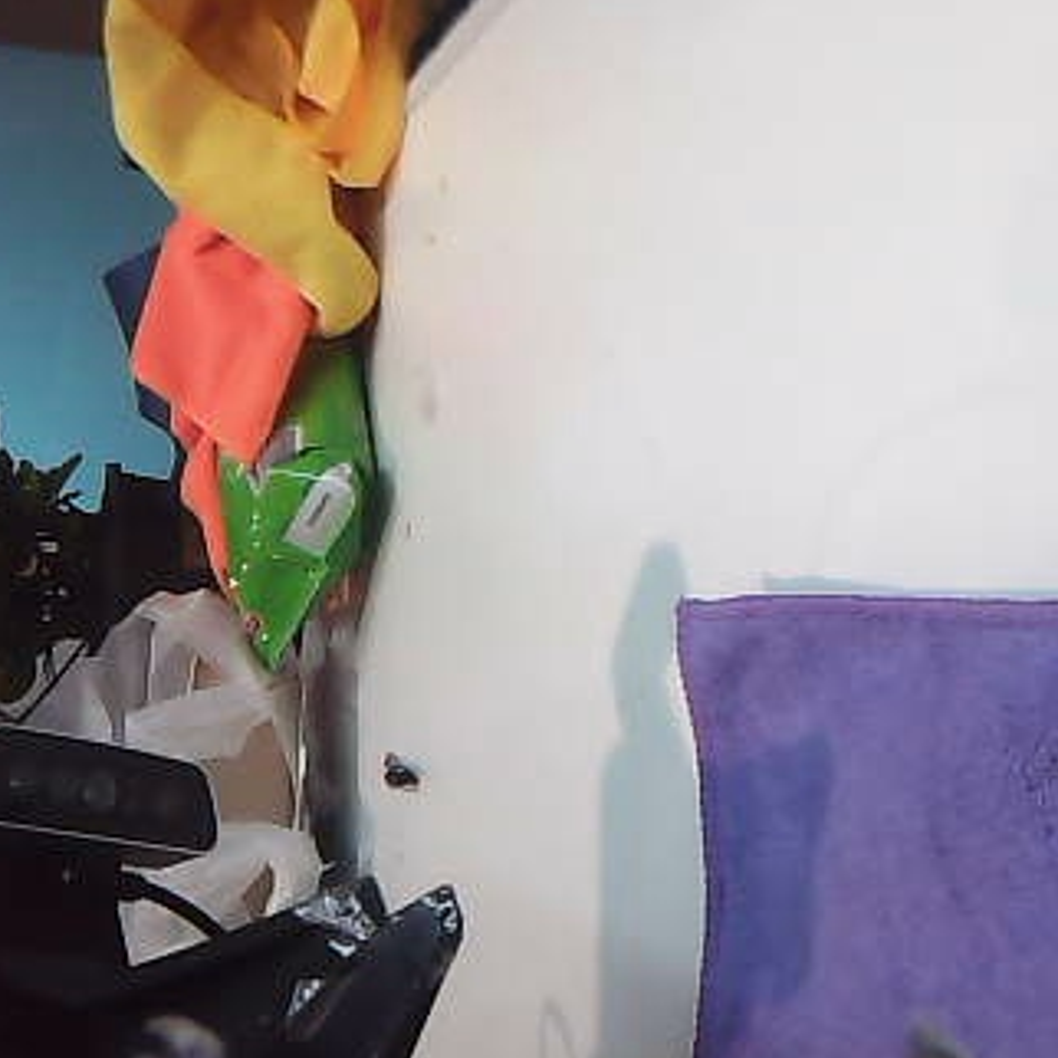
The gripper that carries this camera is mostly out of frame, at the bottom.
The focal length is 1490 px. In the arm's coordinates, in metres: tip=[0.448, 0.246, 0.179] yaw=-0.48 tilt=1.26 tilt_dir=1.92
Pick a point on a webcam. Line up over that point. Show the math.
Webcam: pixel (57, 793)
Where the gripper would land: right of the image
Offset right in the image ≈ -0.287 m
Offset up in the image ≈ -0.006 m
Image right, in the arm's axes = (cos(yaw), sin(yaw)) = (cos(-0.48), sin(-0.48)) = (0.887, -0.462)
Image up, in the arm's axes = (-sin(yaw), cos(yaw)) = (0.462, 0.887)
Move = offset right · image right + offset up · image up = -0.287 · (0.887, -0.462) + (-0.006) · (0.462, 0.887) = (-0.257, 0.127) m
New position = tip + move = (0.448, 0.246) + (-0.257, 0.127) = (0.191, 0.373) m
Distance to move = √((-0.257)² + 0.127²) = 0.287 m
Lined up already (within 0.02 m)? 0.287 ≥ 0.02, so no
